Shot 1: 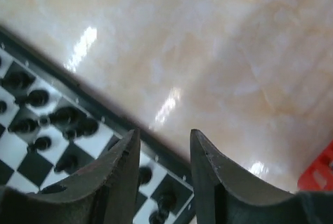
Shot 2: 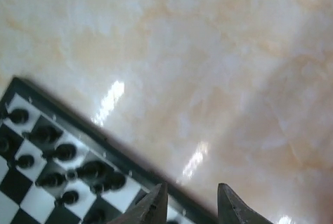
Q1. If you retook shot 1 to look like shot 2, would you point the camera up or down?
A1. up

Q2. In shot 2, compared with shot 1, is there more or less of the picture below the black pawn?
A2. less

